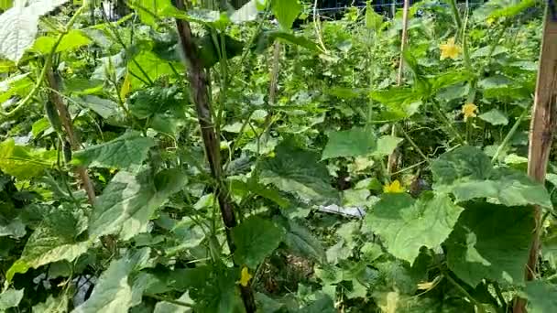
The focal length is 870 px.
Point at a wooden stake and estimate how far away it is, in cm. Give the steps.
Position in the image: (70, 134)
Endpoints: (48, 70), (92, 203)
Span in pixels = √((92 − 48)² + (203 − 70)²) = 140 px
True span ≈ 26.0 cm
Depth = focal length × true span ÷ span in pixels = 870 × 26.0 ÷ 140 = 161.6 cm
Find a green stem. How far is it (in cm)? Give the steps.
Position in the image: (508, 135)
Endpoints: (491, 162), (528, 108)
Span in pixels = √((528 − 491)² + (162 − 108)²) = 65 px
True span ≈ 9.7 cm
Depth = focal length × true span ÷ span in pixels = 870 × 9.7 ÷ 65 = 129.8 cm
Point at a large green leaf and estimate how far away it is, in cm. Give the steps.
Position in the image: (485, 179)
Endpoints: (431, 164), (550, 199)
Span in pixels = √((550 − 431)² + (199 − 164)²) = 124 px
True span ≈ 17.3 cm
Depth = focal length × true span ÷ span in pixels = 870 × 17.3 ÷ 124 = 121.4 cm
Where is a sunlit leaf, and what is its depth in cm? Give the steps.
Position in the image: (132, 202)
Endpoints: (89, 230), (179, 171)
Span in pixels = √((179 − 89)² + (230 − 171)²) = 108 px
True span ≈ 15.9 cm
Depth = focal length × true span ÷ span in pixels = 870 × 15.9 ÷ 108 = 128.1 cm
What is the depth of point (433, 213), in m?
1.224
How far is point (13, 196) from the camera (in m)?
1.922
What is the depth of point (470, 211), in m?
1.264
